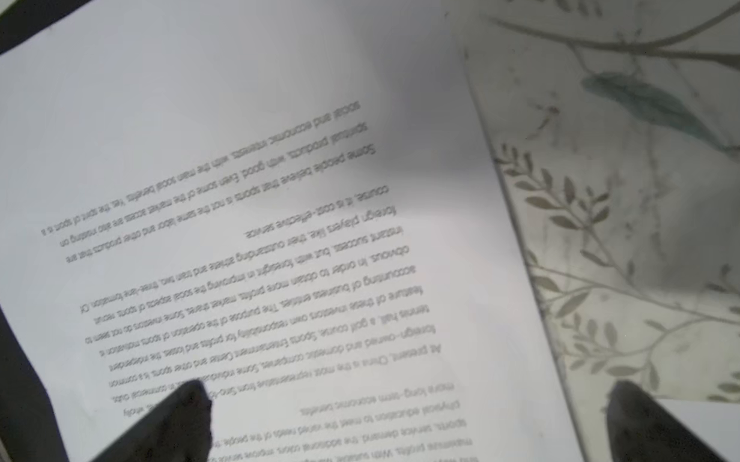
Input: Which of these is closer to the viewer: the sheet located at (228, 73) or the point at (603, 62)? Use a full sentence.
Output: From the camera's viewpoint, the closer of the sheet located at (228, 73) and the point at (603, 62) is the point at (603, 62).
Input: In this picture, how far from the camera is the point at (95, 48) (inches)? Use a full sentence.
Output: The estimated depth of the point at (95, 48) from the camera is 6 inches.
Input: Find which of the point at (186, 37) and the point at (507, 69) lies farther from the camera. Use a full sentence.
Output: Between the point at (507, 69) and the point at (186, 37), the one that lies farther from the camera is the point at (186, 37).
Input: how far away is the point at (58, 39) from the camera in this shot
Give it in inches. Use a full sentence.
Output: The scene depth at the point at (58, 39) is 6 inches.
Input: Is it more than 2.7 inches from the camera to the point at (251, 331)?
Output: yes
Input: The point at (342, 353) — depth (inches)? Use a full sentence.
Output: The camera sees the point at (342, 353) at a depth of 6 inches.
